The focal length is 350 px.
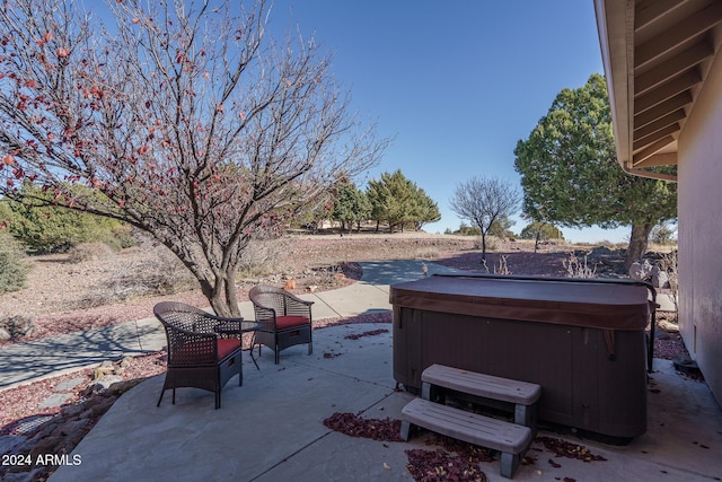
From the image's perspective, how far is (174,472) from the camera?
2197 mm

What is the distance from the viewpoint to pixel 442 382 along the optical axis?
2584mm

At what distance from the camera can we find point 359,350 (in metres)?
4.70

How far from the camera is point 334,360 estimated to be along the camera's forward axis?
429 cm

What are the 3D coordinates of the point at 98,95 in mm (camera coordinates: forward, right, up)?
(2988, -2215, 1229)

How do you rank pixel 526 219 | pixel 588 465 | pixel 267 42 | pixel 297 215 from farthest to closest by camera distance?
pixel 526 219
pixel 297 215
pixel 267 42
pixel 588 465

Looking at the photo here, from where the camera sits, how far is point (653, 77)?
3068mm

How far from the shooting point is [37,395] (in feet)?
13.0

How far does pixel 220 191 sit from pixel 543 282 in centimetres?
372

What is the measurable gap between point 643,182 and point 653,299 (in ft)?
36.5

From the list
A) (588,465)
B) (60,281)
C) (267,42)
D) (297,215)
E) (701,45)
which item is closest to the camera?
(588,465)

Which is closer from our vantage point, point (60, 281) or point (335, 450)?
point (335, 450)

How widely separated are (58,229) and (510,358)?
72.4 feet

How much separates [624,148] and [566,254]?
14.1 metres

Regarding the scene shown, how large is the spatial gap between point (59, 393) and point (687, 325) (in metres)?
7.52

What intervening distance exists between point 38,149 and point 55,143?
134 mm

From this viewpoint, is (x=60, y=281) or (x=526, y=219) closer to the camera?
(x=60, y=281)

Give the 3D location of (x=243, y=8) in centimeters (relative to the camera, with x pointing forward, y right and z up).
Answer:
(361, -120, 237)

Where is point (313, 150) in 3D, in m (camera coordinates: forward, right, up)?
(4.18, -0.57, 1.06)

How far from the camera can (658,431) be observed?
2518 mm

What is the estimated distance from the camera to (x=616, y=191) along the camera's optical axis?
1207 centimetres

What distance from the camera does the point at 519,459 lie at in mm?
2125

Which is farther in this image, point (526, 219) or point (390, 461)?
point (526, 219)
